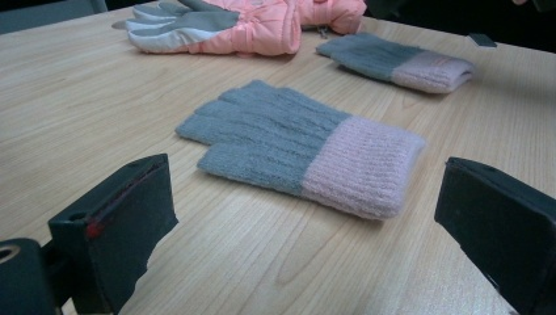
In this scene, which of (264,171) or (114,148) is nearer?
(264,171)

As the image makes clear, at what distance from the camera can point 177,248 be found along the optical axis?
0.456ft

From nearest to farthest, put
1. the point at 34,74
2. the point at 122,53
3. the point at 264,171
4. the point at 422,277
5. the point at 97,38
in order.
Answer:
the point at 422,277 < the point at 264,171 < the point at 34,74 < the point at 122,53 < the point at 97,38

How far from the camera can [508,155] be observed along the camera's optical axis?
0.655 feet

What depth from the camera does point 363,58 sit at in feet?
0.95

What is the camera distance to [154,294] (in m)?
0.12

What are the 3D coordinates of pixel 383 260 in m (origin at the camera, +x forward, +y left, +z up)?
(0.137, -0.051, -0.050)

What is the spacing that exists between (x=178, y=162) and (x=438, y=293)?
0.16 m

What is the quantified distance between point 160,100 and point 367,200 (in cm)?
19.2

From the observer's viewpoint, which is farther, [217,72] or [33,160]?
[217,72]

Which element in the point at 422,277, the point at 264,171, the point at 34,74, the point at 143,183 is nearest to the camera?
the point at 143,183

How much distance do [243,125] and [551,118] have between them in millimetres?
256

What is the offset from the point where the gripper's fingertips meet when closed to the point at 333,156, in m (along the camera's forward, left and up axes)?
(0.053, -0.023, 0.008)

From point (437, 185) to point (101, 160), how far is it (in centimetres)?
21.5

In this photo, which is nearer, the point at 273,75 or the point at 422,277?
the point at 422,277

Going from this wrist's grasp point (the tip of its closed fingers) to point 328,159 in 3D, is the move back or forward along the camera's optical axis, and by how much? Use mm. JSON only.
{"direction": "forward", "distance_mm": 52}

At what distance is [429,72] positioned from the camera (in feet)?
0.84

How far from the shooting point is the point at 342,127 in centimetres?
18.5

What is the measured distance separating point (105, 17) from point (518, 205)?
531 mm

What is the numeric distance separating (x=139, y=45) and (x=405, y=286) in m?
0.33

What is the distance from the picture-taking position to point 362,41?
332mm

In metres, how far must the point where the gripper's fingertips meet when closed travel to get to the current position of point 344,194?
0.05

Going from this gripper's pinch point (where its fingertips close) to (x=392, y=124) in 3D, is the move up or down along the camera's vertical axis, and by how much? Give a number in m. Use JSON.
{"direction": "up", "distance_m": 0.034}

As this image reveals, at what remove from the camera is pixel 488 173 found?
74mm

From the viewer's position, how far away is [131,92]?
0.837 ft

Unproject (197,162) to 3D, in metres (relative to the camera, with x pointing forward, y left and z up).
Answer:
(0.177, 0.050, -0.003)

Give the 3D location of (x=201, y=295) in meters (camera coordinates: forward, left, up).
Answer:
(0.122, 0.033, -0.059)
